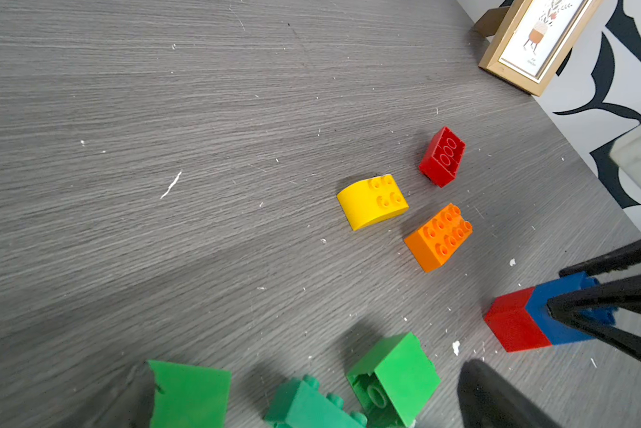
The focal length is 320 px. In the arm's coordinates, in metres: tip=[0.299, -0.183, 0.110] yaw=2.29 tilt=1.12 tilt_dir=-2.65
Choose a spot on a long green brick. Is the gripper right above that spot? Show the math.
Long green brick: at (306, 416)
Where the gripper would land: (222, 404)
Gap right in the image ≈ 0.034 m
Gap up in the image ≈ -0.006 m
Image right, in the arm's axes = (cos(yaw), sin(yaw)) = (cos(2.29), sin(2.29)) = (-0.659, 0.752)
Image up, in the arm's axes = (-sin(yaw), cos(yaw)) = (-0.752, -0.659)
Move = gap right × image right + gap up × image up = 0.034 × (-0.659, 0.752) + (-0.006) × (-0.752, -0.659) = (-0.018, 0.030) m
New position = tip + move = (0.299, -0.183) + (-0.018, 0.030) = (0.281, -0.153) m
Distance to move = √((-0.018)² + 0.030²) = 0.035 m
Lined up (within 0.02 m)? 0.035 ≥ 0.02, so no
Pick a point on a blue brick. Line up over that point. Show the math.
Blue brick: at (561, 334)
Where the gripper would land: (222, 404)
Gap right in the image ≈ 0.238 m
Gap up in the image ≈ 0.046 m
Image right, in the arm's axes = (cos(yaw), sin(yaw)) = (cos(2.29), sin(2.29)) = (-0.659, 0.752)
Image up, in the arm's axes = (-sin(yaw), cos(yaw)) = (-0.752, -0.659)
Move = gap right × image right + gap up × image up = 0.238 × (-0.659, 0.752) + 0.046 × (-0.752, -0.659) = (-0.191, 0.149) m
New position = tip + move = (0.299, -0.183) + (-0.191, 0.149) = (0.108, -0.034) m
Distance to move = √((-0.191)² + 0.149²) = 0.242 m
Lined up before moving (within 0.02 m)? 0.242 ≥ 0.02, so no
